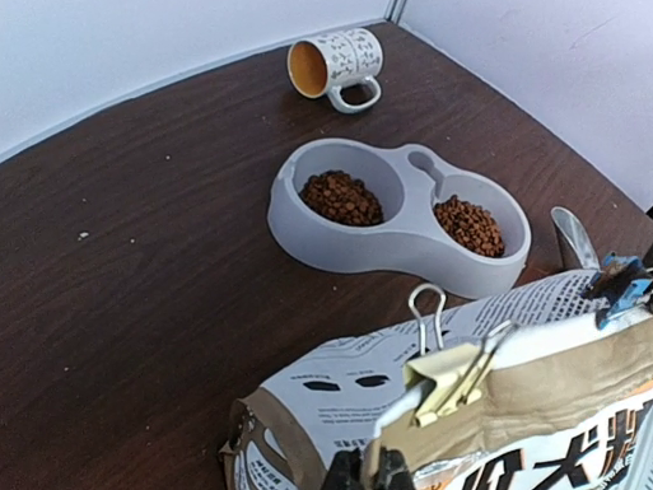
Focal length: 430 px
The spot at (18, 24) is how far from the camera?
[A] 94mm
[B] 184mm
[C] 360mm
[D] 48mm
[C] 360mm
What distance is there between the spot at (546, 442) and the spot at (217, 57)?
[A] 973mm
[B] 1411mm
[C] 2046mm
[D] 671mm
[D] 671mm
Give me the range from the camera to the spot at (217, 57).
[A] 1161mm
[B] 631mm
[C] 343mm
[B] 631mm
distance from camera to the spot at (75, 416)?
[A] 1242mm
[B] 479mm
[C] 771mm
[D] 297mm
[D] 297mm
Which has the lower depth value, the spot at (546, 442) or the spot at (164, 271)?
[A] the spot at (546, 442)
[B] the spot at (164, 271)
[A] the spot at (546, 442)
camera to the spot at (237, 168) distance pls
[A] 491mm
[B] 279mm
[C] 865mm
[A] 491mm
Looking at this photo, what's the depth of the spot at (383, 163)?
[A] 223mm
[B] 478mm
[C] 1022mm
[B] 478mm
